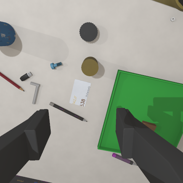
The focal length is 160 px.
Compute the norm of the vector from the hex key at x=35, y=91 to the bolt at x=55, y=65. approximately 4.4 inches
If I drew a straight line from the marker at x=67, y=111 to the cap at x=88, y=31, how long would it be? approximately 10.4 inches
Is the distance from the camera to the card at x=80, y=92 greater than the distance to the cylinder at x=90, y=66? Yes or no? yes
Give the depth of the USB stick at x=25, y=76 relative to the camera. approximately 19.8 inches
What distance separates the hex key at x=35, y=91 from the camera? approximately 20.4 inches
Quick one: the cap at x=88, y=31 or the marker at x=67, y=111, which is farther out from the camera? the marker
